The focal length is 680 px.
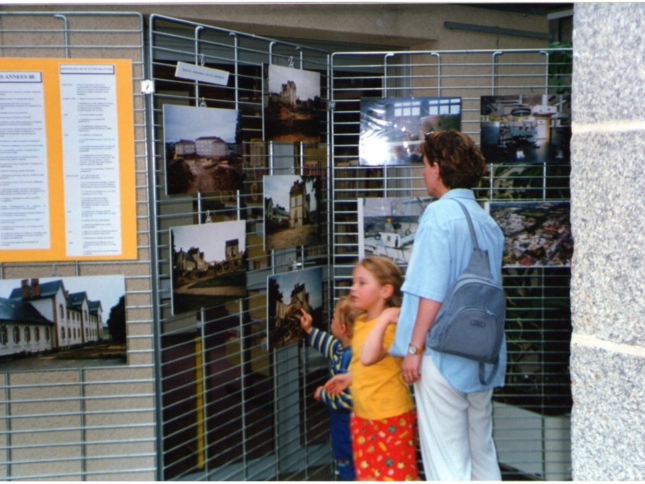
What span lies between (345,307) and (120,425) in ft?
3.30

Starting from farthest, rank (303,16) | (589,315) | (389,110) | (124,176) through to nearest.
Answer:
(303,16) > (389,110) > (124,176) > (589,315)

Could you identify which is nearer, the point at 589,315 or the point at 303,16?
the point at 589,315

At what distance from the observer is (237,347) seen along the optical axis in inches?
159

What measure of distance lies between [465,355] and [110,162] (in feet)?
4.60

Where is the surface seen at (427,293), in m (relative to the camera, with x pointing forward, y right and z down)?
(2.39, 0.37, 0.18)

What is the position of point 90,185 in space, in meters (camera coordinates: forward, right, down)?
(2.39, -0.81, -0.20)

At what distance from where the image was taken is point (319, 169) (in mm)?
3423

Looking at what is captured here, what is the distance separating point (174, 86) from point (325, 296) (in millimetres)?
1409

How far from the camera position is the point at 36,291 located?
2.36 m

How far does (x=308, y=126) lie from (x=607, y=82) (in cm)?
195

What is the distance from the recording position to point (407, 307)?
248 centimetres

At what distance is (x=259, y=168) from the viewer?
2970 mm

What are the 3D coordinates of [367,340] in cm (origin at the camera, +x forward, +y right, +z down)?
(263, 17, 38)

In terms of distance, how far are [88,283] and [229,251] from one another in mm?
535

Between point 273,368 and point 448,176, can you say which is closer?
point 448,176

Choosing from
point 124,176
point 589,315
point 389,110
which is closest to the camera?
point 589,315

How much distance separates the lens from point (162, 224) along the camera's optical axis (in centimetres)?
346

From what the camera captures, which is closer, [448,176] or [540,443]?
[448,176]

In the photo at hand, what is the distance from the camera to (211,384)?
441 centimetres

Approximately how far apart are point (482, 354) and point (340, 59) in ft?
7.25

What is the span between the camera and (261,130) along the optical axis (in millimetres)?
2893

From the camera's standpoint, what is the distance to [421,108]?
3.03m
